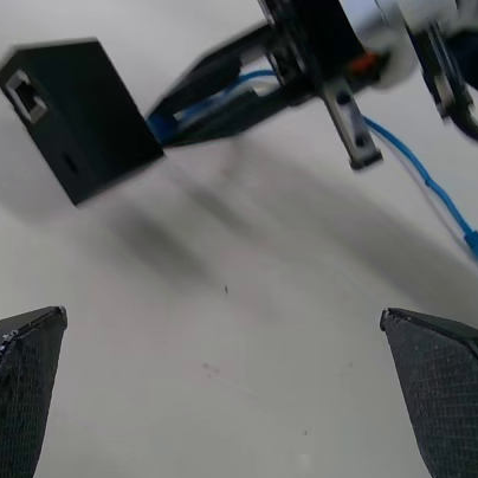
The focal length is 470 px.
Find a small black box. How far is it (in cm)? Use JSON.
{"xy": [65, 89], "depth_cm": 18.0}
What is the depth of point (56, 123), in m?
0.178
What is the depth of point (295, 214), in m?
0.269
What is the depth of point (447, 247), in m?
0.319
